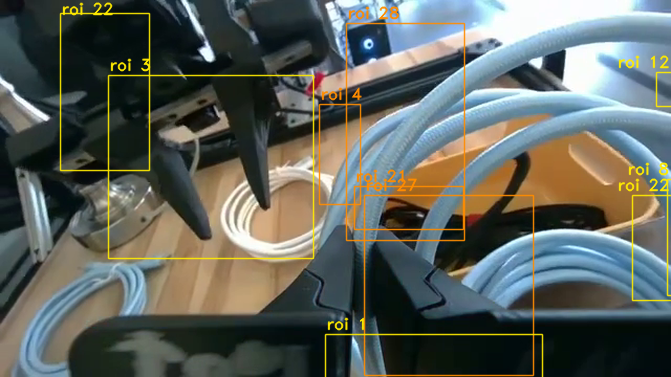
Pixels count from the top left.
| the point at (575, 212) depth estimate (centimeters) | 26.2 |
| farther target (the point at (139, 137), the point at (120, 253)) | point at (120, 253) |
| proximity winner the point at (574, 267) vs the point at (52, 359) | point at (574, 267) |
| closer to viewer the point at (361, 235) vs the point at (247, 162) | point at (361, 235) |
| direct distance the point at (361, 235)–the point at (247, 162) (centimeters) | 10.9 |
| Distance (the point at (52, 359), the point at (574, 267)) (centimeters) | 47.2 |
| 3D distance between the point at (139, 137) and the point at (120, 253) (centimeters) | 34.1 |
